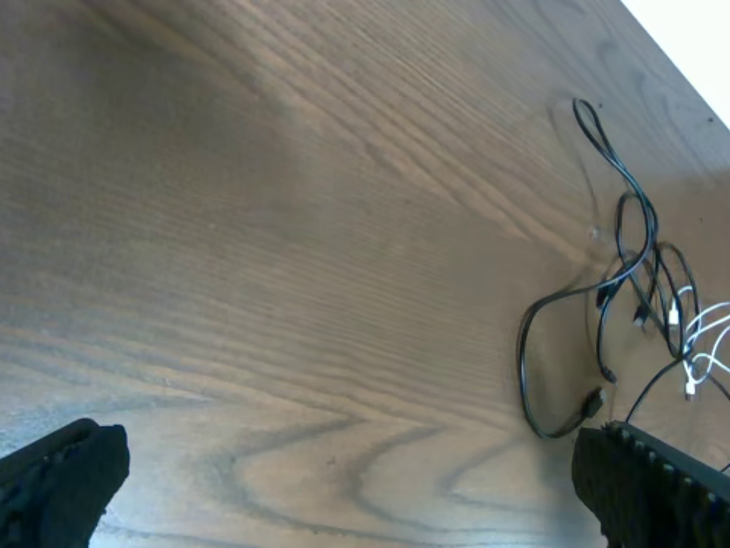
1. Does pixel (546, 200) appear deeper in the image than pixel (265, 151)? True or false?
true
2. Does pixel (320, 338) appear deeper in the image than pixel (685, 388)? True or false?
false
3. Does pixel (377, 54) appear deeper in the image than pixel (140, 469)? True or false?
true
